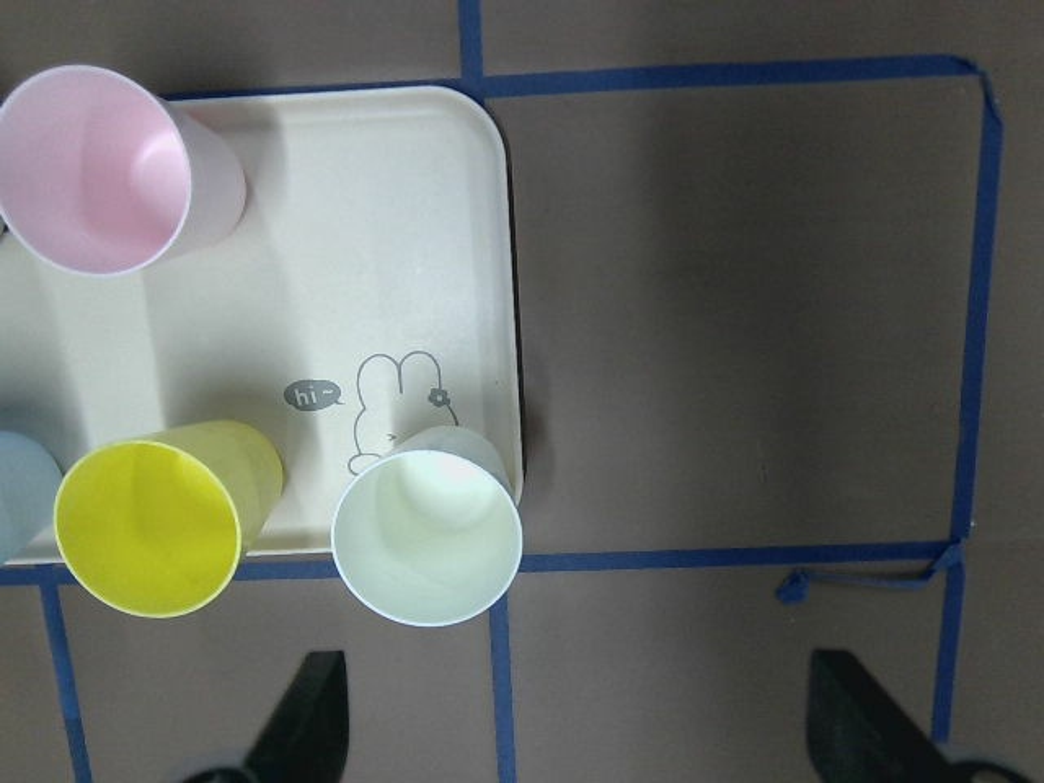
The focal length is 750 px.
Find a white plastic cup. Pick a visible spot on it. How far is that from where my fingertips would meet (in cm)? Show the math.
Where the fingertips would meet: at (584, 665), depth ≈ 16.0 cm
White plastic cup: at (426, 537), depth ≈ 36.5 cm
Ahead = object depth - fingertip depth = 36.5 - 16.0 = 20.5 cm
Right of the fingertips ≈ -6.1 cm
Down from the fingertips ≈ 1.3 cm
Straight-line distance = sqrt(ahead^2 + right^2 + down^2) = sqrt(20.5^2 + (-6.1)^2 + 1.3^2) = 21.4 cm
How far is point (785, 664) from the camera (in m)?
0.407
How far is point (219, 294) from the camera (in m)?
0.367
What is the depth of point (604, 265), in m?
0.364
